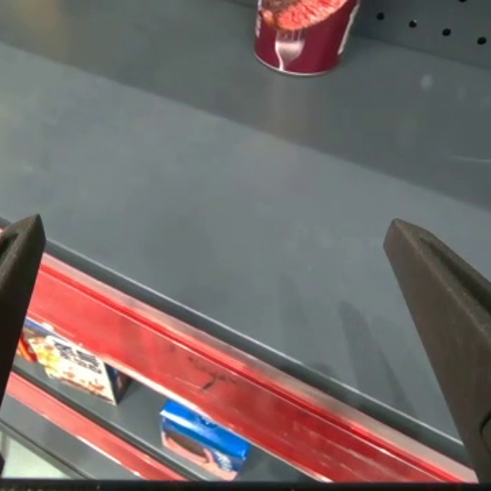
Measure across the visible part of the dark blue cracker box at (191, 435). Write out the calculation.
Actual size ≈ 9.9 cm
Edges: (161, 418), (242, 464)
Size in pixels = √((242 - 161)² + (464 - 418)²) = 93 px
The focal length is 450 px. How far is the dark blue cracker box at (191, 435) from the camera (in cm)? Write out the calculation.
Distance = focal length × actual size / size in pixels = 450 × 9.9 / 93 = 47.9 cm
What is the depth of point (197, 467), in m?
0.54
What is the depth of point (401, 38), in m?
0.40
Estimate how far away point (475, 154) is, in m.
0.32
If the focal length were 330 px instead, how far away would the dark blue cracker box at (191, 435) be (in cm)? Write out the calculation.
Distance = focal length × actual size / size in pixels = 330 × 9.9 / 93 = 35.1 cm
